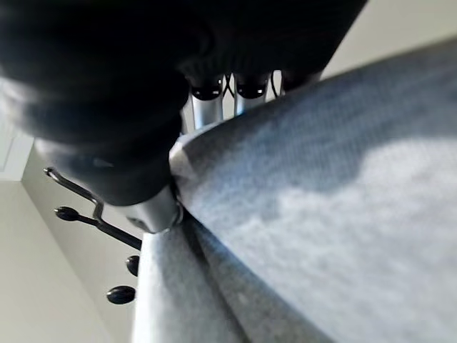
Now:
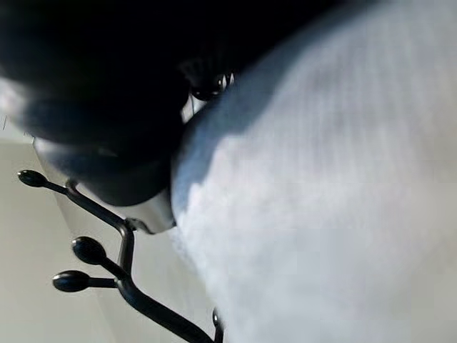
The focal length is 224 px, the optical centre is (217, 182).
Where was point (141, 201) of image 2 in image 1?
on the gripper
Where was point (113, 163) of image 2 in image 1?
on the gripper
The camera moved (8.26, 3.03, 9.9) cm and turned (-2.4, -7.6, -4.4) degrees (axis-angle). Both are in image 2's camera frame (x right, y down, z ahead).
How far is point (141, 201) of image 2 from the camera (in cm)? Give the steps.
Match in image 1: it moves with the camera, so can't triangulate
Depth ~ 8.0 cm
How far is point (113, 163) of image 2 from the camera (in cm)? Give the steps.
Match in image 1: it moves with the camera, so can't triangulate
Depth ~ 6.4 cm
